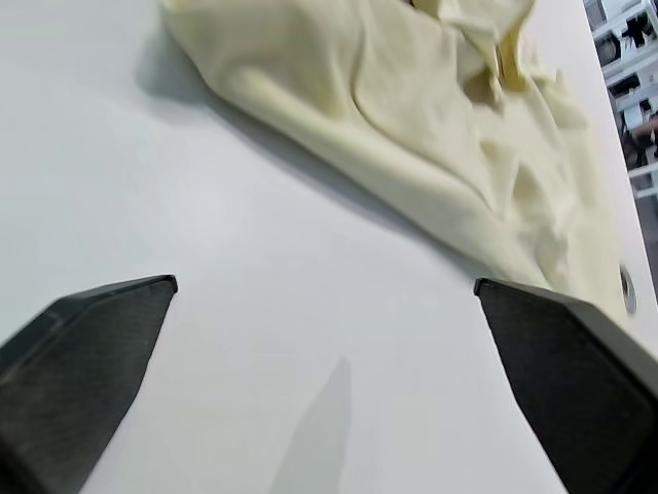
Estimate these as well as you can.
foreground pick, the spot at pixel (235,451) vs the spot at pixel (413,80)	the spot at pixel (235,451)
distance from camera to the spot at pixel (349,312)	15.2 cm
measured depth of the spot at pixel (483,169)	20.6 cm
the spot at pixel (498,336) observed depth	9.1 cm
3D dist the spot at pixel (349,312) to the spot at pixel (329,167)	7.5 cm
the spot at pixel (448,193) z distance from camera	17.1 cm
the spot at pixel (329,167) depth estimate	16.1 cm
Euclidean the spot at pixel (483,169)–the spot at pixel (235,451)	21.0 cm
